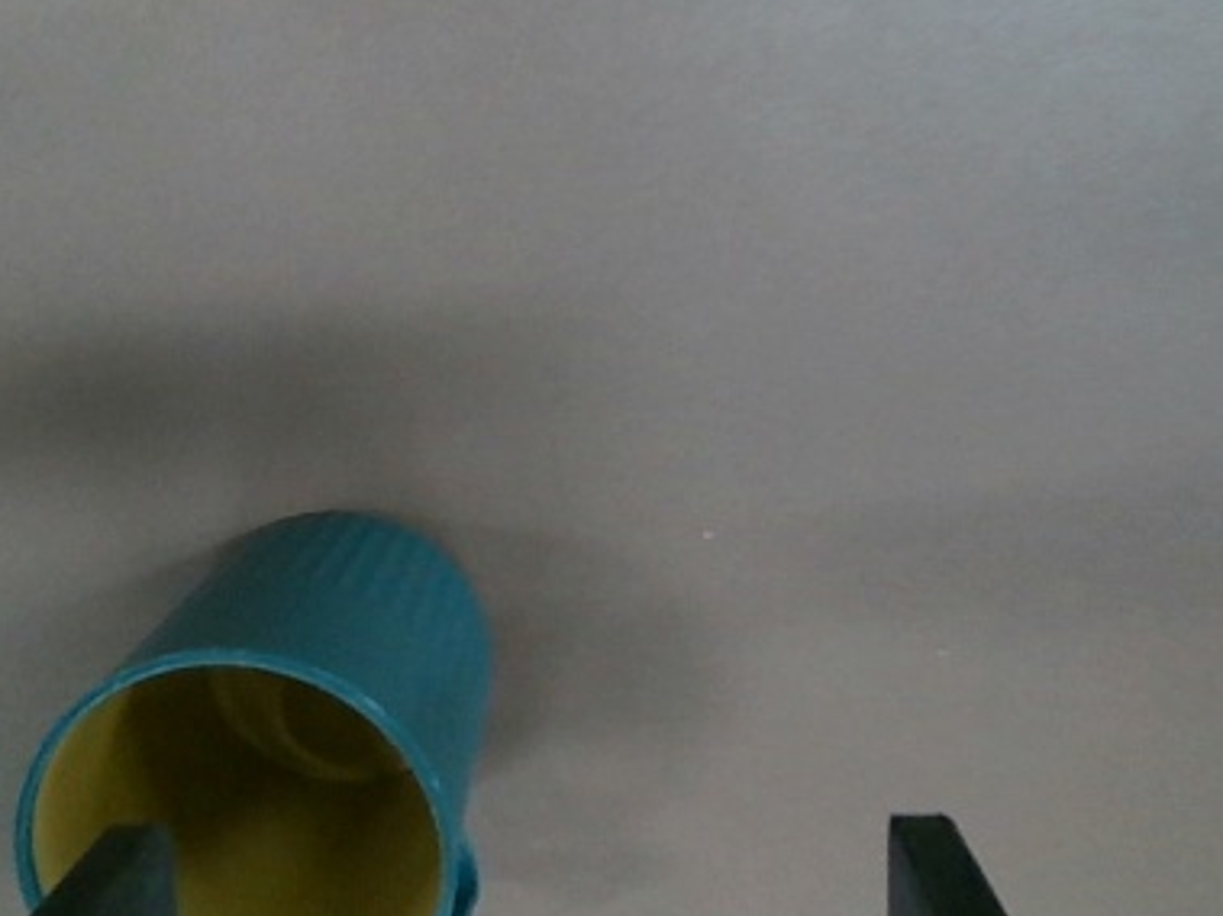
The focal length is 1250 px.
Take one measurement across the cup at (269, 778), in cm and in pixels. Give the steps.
Actual size ≈ 7.6 cm
Edge pixels: (45, 741), (462, 811)
Apparent size = √((462 − 45)² + (811 − 741)²) = 423 px
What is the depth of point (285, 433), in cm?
30.8
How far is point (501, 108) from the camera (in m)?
0.294
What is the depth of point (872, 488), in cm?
31.0
